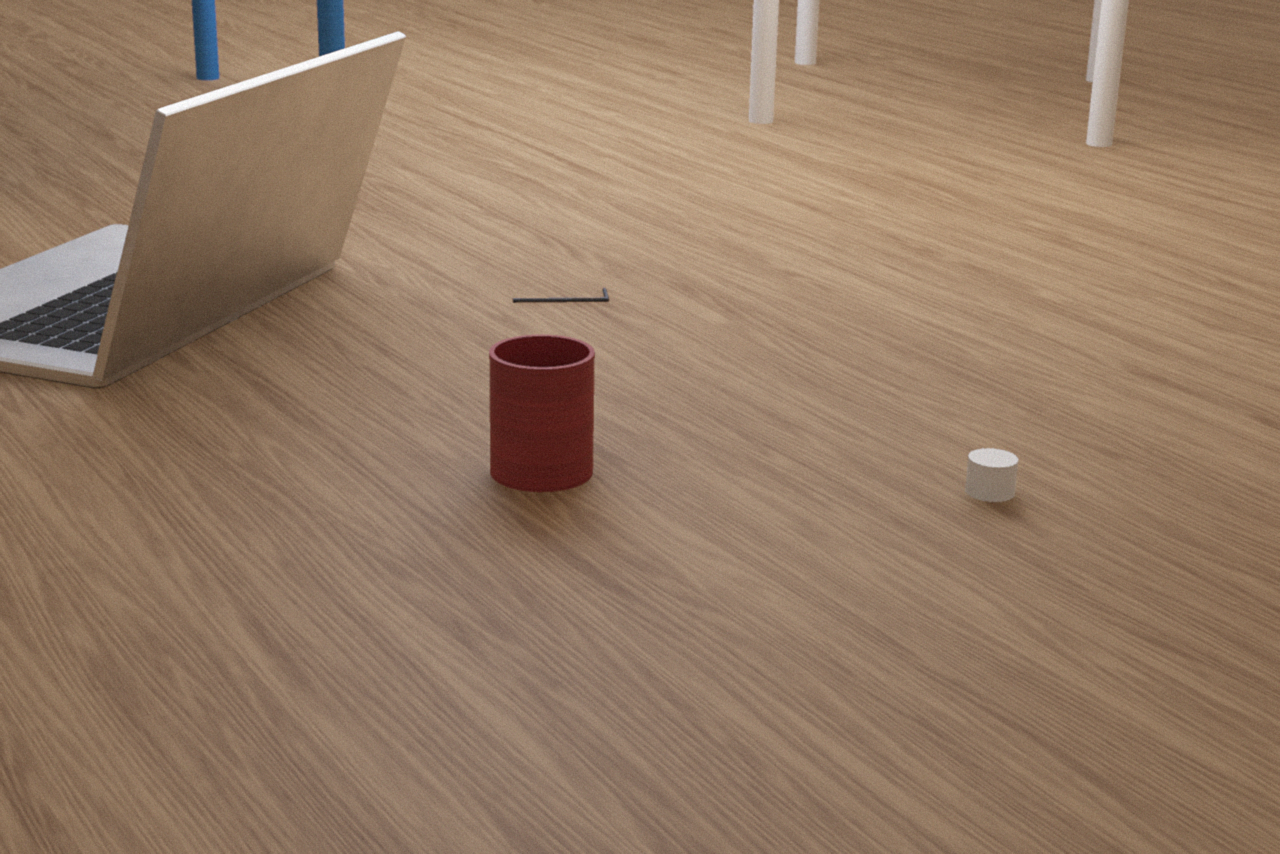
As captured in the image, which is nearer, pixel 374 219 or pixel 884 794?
pixel 884 794

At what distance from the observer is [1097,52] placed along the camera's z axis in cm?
206.3

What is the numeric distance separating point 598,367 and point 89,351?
14.31 inches

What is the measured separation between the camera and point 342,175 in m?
1.520

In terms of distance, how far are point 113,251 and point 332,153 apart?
236 mm

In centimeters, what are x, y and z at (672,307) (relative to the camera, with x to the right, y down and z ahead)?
(2.6, -9.6, 151.6)

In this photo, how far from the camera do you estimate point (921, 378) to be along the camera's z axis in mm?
1372

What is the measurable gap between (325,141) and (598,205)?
0.403 metres

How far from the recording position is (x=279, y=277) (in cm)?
150.2

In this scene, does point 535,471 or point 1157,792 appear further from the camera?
point 535,471

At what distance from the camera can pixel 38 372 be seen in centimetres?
132.7

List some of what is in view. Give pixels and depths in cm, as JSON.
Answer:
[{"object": "laptop", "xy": [206, 222], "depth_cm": 134.0}, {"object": "mug", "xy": [541, 412], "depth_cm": 114.5}]

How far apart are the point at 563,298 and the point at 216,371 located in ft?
0.986

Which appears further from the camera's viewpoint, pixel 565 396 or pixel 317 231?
pixel 317 231

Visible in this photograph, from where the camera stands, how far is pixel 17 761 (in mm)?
864

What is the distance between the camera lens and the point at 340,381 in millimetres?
1340

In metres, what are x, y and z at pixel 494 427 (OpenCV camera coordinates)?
(-0.090, 0.000, 1.166)

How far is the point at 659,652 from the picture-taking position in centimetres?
97.5
